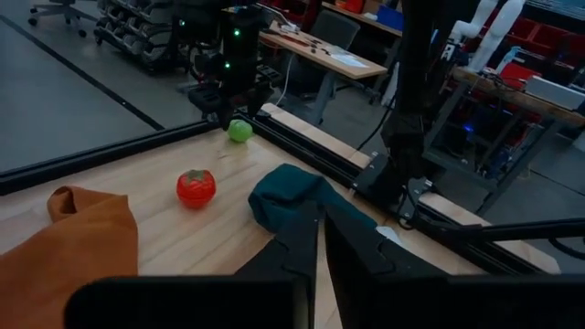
Between point (x=561, y=177) and point (x=58, y=308), the object deeper in the scene is point (x=561, y=177).
Of point (x=130, y=28) and point (x=474, y=47), the one with the larger depth is point (x=130, y=28).
Along the camera's viewing axis, point (x=165, y=86) is 286 cm out.
The range from the camera to point (x=136, y=68) is 300 cm.
